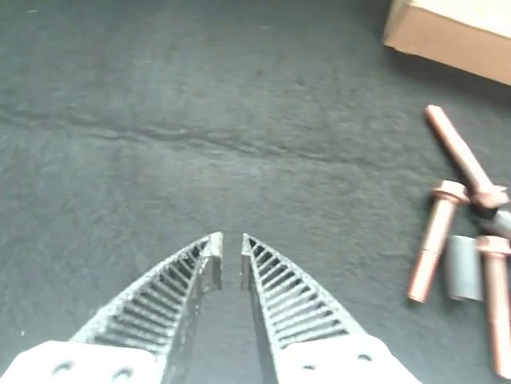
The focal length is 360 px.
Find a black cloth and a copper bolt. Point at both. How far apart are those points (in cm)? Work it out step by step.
Black cloth: pixel (164, 123), depth ≈ 21.9 cm
Copper bolt: pixel (449, 194), depth ≈ 20.5 cm
Offset in the image plane ≈ 16.9 cm
Depth offset = 21.9 − 20.5 = 1.4 cm
Total distance = √(offset in the image plane² + depth offset²) = √(16.9² + 1.4²) = 17.0 cm
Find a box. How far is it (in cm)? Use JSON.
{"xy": [464, 35], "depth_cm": 21.5}
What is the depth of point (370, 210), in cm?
21.1
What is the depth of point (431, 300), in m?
0.200
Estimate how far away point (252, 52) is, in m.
0.235
